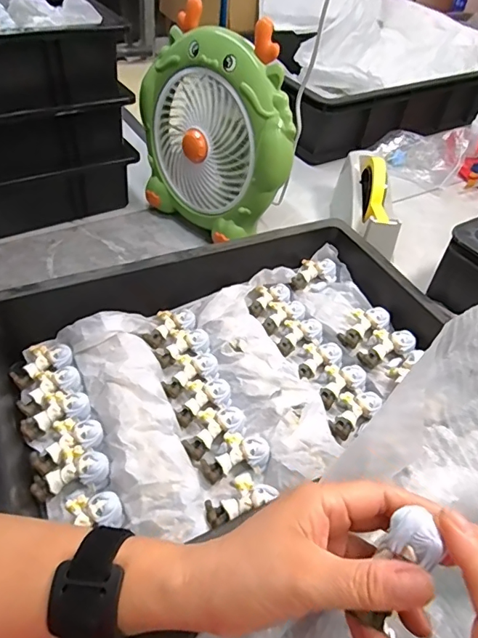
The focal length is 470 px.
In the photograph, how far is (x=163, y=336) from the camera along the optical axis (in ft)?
1.690

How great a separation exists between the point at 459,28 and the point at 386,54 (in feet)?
0.520

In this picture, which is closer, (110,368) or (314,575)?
(314,575)

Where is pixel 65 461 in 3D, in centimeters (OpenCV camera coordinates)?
(-14.9, 12.2, 40.0)

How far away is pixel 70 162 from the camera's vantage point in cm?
62.0

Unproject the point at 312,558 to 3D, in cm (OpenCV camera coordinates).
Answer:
(3.4, 11.1, 21.5)

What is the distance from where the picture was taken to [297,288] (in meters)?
0.579

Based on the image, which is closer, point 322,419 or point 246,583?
point 246,583

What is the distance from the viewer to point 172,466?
1.319ft

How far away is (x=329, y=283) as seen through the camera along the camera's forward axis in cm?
58.7

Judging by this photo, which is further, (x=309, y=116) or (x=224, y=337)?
(x=309, y=116)

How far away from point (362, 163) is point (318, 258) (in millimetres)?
194

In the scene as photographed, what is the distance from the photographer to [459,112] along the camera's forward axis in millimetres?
987

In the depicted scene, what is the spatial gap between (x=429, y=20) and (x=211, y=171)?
0.875 meters

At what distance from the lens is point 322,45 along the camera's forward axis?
1.056 metres

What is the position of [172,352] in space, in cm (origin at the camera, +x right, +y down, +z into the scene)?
(-7.1, 3.6, 49.5)

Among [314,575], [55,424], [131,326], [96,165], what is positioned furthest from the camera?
[96,165]

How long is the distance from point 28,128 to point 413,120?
0.735 metres

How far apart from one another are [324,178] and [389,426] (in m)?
0.659

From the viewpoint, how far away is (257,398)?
0.464 m

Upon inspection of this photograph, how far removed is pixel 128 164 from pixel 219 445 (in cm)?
45.3

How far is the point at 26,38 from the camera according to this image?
0.509 meters

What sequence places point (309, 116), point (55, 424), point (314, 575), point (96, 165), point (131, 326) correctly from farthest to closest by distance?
point (309, 116), point (96, 165), point (131, 326), point (55, 424), point (314, 575)
